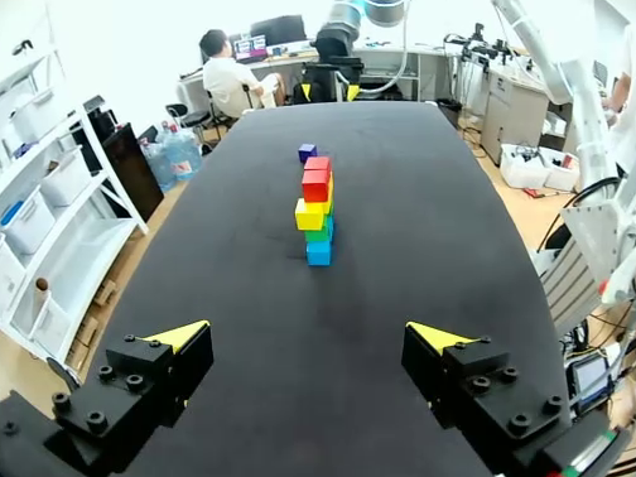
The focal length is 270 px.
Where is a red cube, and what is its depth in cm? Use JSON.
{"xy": [317, 178], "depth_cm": 32.9}
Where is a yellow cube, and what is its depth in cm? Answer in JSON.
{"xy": [309, 216], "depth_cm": 33.0}
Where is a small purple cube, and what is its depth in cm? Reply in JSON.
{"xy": [307, 150], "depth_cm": 55.8}
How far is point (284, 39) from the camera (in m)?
2.33
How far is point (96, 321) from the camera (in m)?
1.15
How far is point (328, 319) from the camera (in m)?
0.32
